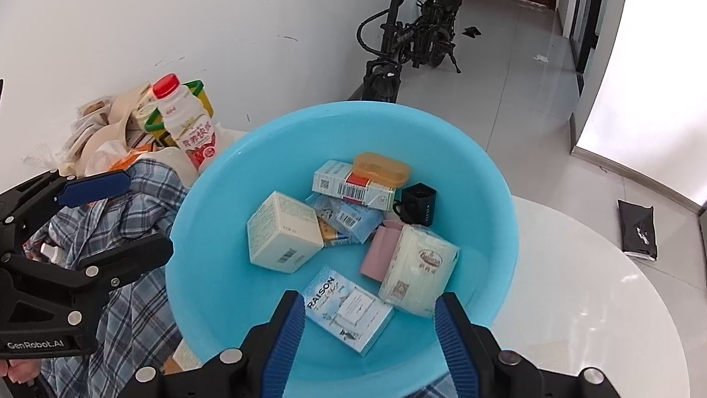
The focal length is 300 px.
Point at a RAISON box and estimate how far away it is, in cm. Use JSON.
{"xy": [349, 316], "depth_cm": 27.8}
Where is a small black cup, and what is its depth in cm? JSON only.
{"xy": [418, 204], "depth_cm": 31.1}
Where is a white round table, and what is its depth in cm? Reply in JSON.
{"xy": [591, 308], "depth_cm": 26.9}
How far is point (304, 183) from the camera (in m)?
0.364
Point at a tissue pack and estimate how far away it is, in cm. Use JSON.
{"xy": [418, 274], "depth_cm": 27.4}
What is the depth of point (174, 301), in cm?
20.1
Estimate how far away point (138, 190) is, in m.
0.345
